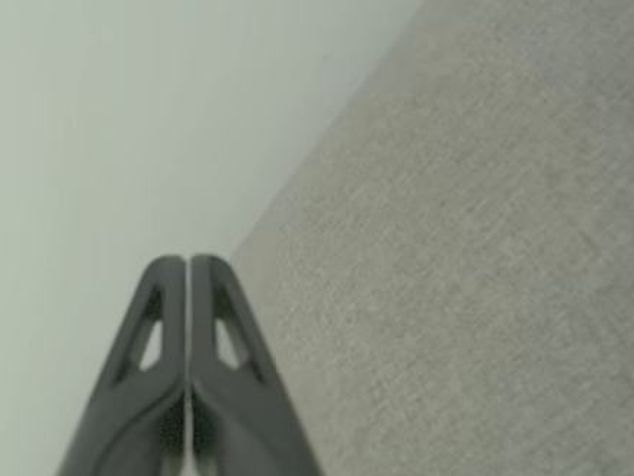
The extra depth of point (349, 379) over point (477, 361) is 55 mm.
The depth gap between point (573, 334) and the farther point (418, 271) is 70 mm.
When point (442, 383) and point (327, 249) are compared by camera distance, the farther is point (327, 249).
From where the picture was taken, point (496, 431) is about 214 mm away.
